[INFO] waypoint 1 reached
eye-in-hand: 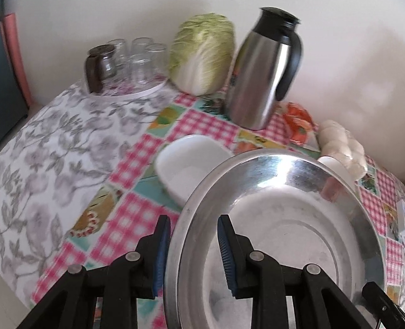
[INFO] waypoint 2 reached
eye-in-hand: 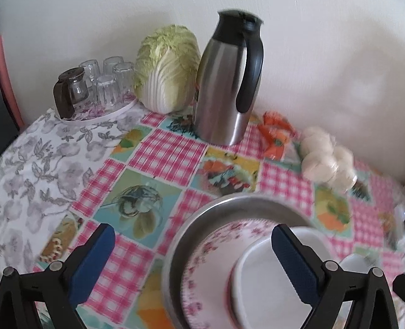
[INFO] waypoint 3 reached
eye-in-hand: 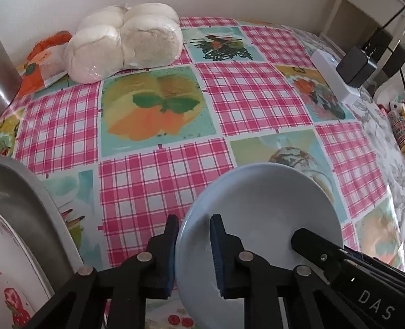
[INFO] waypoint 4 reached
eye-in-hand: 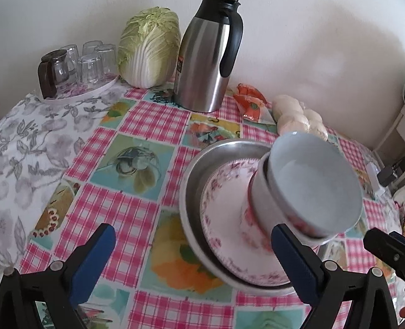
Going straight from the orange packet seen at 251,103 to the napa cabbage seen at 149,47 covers 10.5in.
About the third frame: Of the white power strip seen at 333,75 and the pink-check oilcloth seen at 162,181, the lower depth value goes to the pink-check oilcloth.
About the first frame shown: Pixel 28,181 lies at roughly 10.2in from the camera.
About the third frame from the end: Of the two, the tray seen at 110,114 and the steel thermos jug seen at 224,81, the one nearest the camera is the steel thermos jug.
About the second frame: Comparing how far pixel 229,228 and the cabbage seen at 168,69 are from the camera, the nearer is pixel 229,228.
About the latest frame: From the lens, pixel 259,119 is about 17.3in away.
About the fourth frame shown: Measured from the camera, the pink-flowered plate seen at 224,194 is 10.3in away.
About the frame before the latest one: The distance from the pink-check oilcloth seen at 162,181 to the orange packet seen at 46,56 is 9.9in.
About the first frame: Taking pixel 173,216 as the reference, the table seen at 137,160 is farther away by 2.0in.
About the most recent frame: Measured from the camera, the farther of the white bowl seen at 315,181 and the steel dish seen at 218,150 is the steel dish.
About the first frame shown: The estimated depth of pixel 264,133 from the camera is 17.1in.
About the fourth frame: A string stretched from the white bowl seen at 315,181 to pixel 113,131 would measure 13.5in.
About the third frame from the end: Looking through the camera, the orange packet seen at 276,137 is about 15.3in away.
